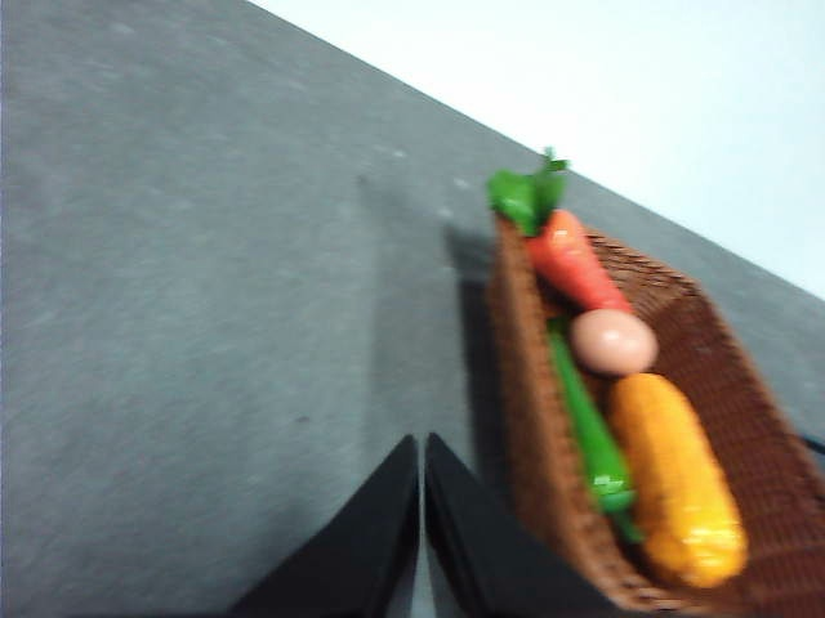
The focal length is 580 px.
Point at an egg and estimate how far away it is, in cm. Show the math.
Position in the image: (614, 341)
Opposite edges: (571, 343), (656, 343)
Size in the image = 656 − 571 = 85 px
True size ≈ 5.6 cm
Depth = focal length × true size ÷ size in the image = 580 × 5.6 ÷ 85 = 38.2 cm
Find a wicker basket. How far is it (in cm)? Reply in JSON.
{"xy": [754, 385], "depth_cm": 38.3}
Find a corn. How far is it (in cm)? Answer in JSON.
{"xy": [677, 479], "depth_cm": 28.1}
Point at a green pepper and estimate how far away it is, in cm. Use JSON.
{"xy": [587, 419], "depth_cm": 30.2}
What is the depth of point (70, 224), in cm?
29.1
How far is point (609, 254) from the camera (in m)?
0.447
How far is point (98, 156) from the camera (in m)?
0.339
